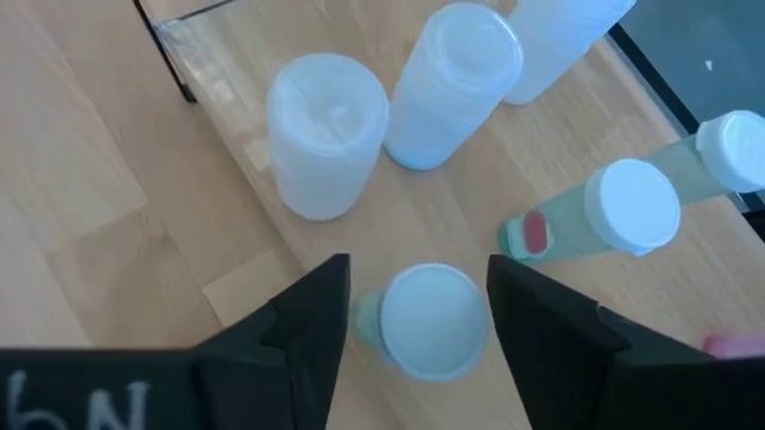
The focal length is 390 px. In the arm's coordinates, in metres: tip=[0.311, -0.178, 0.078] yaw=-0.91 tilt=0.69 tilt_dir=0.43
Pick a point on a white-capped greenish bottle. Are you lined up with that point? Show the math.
White-capped greenish bottle: pixel (421, 323)
Where the gripper would land, going straight down: (418, 279)
Offset right in the image: about -0.005 m
Offset up in the image: about -0.013 m
Image right, in the arm's axes = (cos(yaw), sin(yaw)) = (cos(-0.91), sin(-0.91)) = (0.614, -0.790)
Image up, in the arm's axes = (-sin(yaw), cos(yaw)) = (0.790, 0.614)
Move = offset right * image right + offset up * image up = -0.005 * (0.614, -0.790) + (-0.013) * (0.790, 0.614) = (-0.013, -0.004) m
Goal = tip + move = (0.311, -0.178) + (-0.013, -0.004) = (0.298, -0.182) m
Length of the move = sqrt((-0.013)^2 + (-0.004)^2) = 0.014 m
Lined up (within 0.02 m)? 0.014 < 0.02, so yes
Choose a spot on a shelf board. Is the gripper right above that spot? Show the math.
Shelf board: pixel (465, 209)
Where the gripper would land, going straight down: (418, 279)
Offset right in the image: about 0.033 m
Offset up in the image: about 0.036 m
Image right, in the arm's axes = (cos(yaw), sin(yaw)) = (cos(-0.91), sin(-0.91)) = (0.614, -0.790)
Image up, in the arm's axes = (-sin(yaw), cos(yaw)) = (0.790, 0.614)
Move = offset right * image right + offset up * image up = 0.033 * (0.614, -0.790) + 0.036 * (0.790, 0.614) = (0.049, -0.004) m
Goal = tip + move = (0.311, -0.178) + (0.049, -0.004) = (0.360, -0.182) m
Length of the move = sqrt(0.049^2 + (-0.004)^2) = 0.049 m
Lined up (within 0.02 m)? 0.049 >= 0.02, so no
